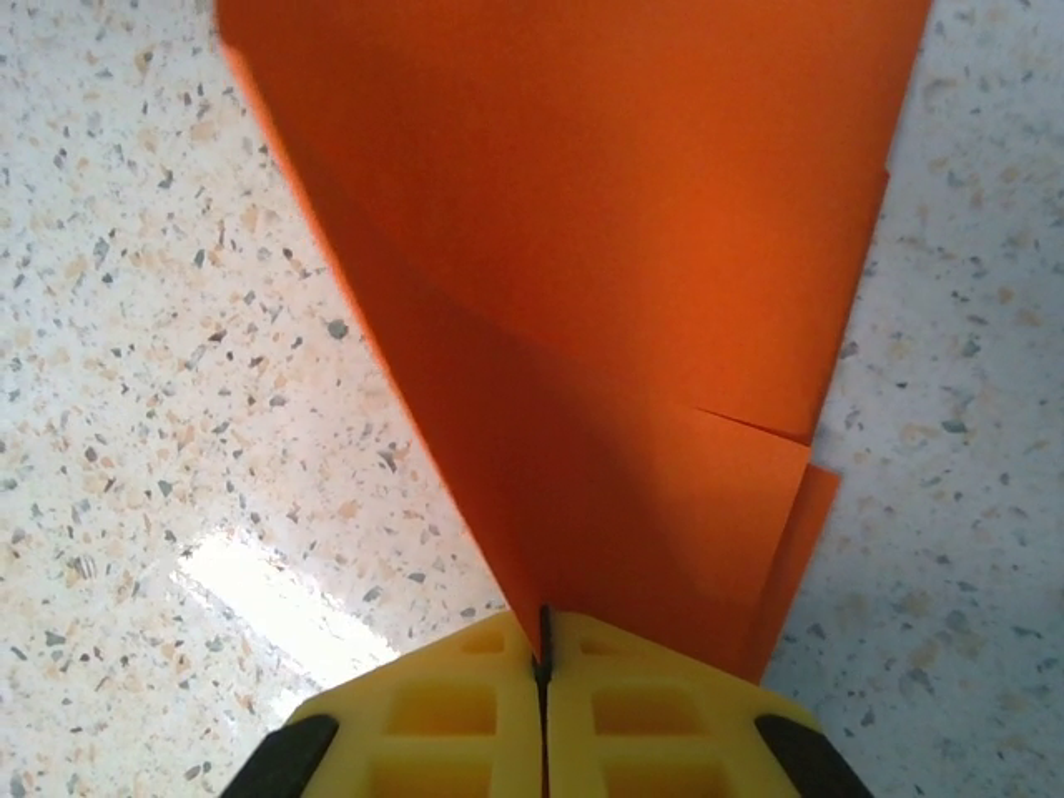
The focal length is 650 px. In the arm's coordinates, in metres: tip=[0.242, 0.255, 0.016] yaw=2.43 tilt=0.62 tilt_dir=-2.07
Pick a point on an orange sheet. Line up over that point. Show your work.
Orange sheet: pixel (592, 215)
Spot straight below the gripper: (551, 636)
Offset right in the picture: about 0.008 m
Offset up in the picture: about 0.064 m
Picture right, in the arm's axes = (cos(yaw), sin(yaw)) = (cos(2.43), sin(2.43)) = (-0.757, 0.653)
Picture up, in the arm's axes = (-sin(yaw), cos(yaw)) = (-0.653, -0.757)
Move = offset right * picture right + offset up * picture up = 0.008 * (-0.757, 0.653) + 0.064 * (-0.653, -0.757) = (-0.048, -0.043) m
Goal = tip + move = (0.242, 0.255) + (-0.048, -0.043) = (0.194, 0.212) m
Length of the move = sqrt((-0.048)^2 + (-0.043)^2) = 0.064 m
Already lined up (within 0.02 m)? 0.064 >= 0.02, so no
